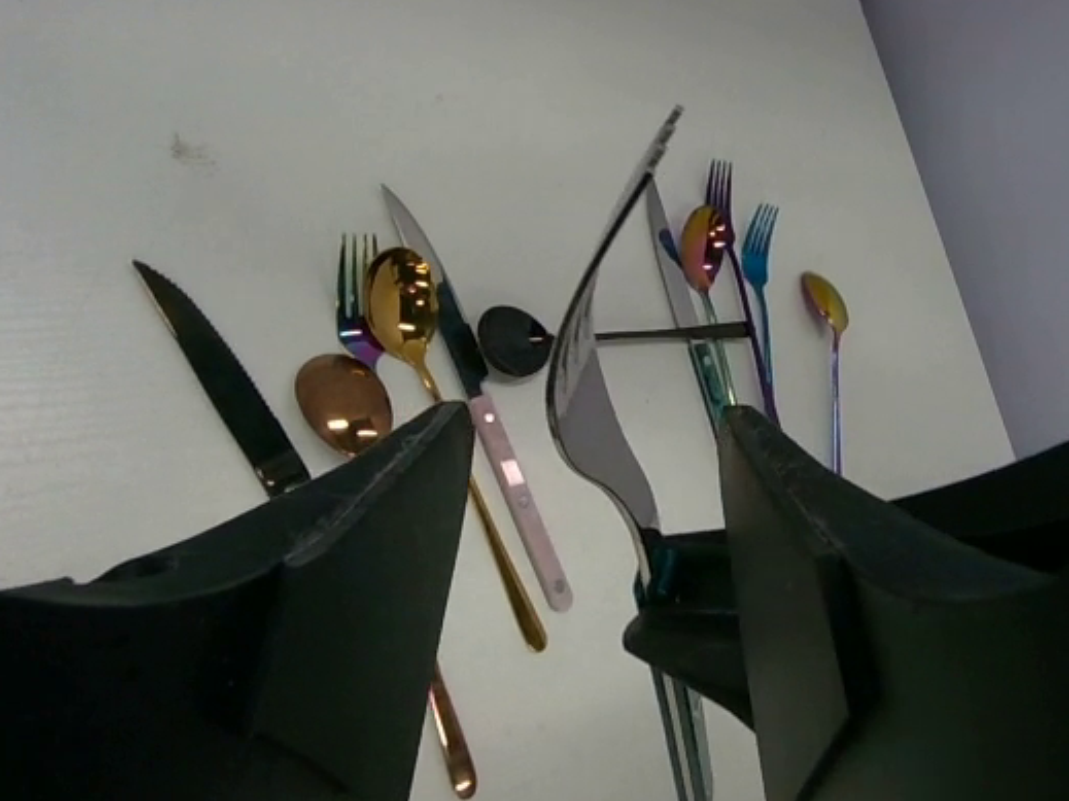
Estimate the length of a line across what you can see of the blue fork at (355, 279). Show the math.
Actual size ≈ 6.3 cm
Endpoints: (353, 235), (360, 360)
Size in pixels = √((360 − 353)² + (360 − 235)²) = 125 px
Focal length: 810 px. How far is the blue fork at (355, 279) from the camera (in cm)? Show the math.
Distance = focal length × actual size ÷ size in pixels = 810 × 6.3 ÷ 125 = 40.8 cm
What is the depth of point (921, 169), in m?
0.797
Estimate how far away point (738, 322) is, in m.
0.543
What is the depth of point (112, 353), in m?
0.323
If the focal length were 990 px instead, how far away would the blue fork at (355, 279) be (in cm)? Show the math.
Distance = focal length × actual size ÷ size in pixels = 990 × 6.3 ÷ 125 = 49.9 cm
